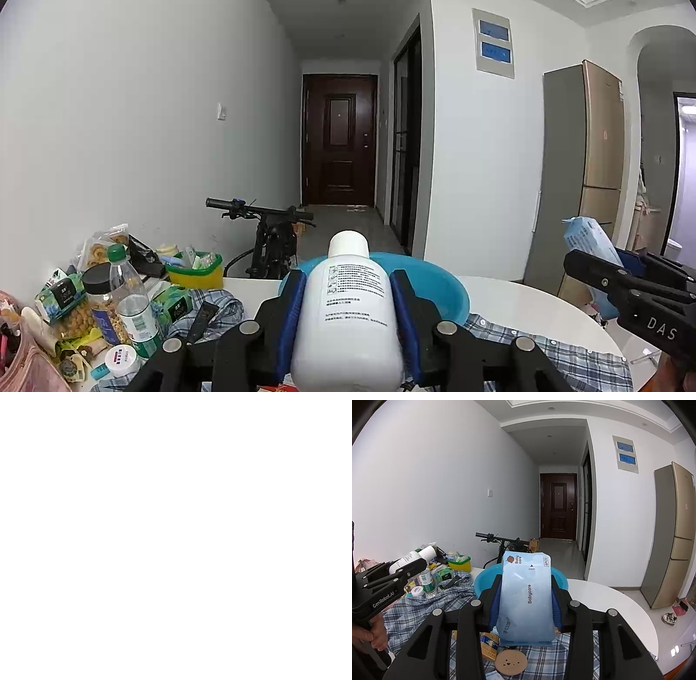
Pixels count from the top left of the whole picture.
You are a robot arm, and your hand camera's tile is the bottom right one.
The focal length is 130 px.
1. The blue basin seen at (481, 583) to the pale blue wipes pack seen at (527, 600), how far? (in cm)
About 41.8 cm.
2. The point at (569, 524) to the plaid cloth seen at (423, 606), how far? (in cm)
About 421.4 cm.
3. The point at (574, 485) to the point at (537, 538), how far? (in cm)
About 209.3 cm.
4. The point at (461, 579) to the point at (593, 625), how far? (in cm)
About 61.6 cm.
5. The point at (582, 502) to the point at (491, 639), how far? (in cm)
About 336.1 cm.
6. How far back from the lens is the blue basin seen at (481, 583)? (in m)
About 0.462 m.
